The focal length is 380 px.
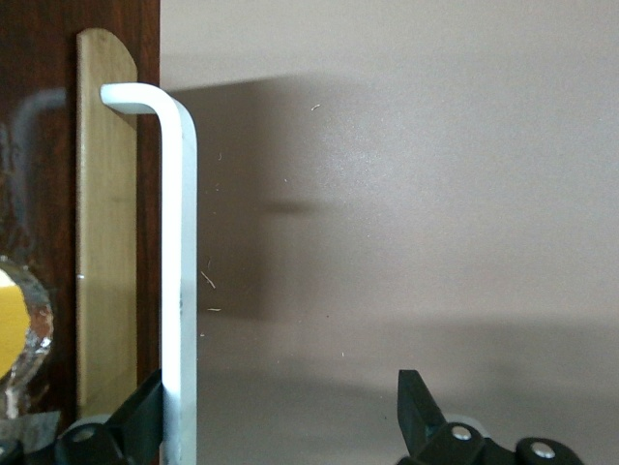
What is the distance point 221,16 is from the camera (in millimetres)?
282

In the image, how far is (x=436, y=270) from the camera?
244 millimetres

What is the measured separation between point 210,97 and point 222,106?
13 millimetres

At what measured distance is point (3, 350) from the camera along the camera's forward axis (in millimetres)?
114

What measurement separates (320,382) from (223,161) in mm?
176

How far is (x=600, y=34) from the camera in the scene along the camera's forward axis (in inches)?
8.68

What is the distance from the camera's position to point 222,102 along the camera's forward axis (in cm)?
28.1

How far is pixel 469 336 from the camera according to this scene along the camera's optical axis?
23.9cm

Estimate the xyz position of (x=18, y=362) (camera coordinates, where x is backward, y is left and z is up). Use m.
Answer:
(-0.115, 0.091, -0.039)

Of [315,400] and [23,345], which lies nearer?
[23,345]

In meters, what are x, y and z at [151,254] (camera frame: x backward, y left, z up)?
(-0.167, 0.072, -0.008)

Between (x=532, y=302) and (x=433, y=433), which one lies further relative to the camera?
(x=532, y=302)

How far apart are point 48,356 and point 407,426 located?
125mm

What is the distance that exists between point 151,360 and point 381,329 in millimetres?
148

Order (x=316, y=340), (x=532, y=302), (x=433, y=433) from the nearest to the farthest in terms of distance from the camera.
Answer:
(x=433, y=433) → (x=532, y=302) → (x=316, y=340)

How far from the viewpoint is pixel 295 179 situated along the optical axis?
0.27m

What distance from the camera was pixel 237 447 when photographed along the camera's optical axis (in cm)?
28.1

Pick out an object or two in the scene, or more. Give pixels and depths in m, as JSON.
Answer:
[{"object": "handle", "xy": [179, 270], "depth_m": 0.127}]
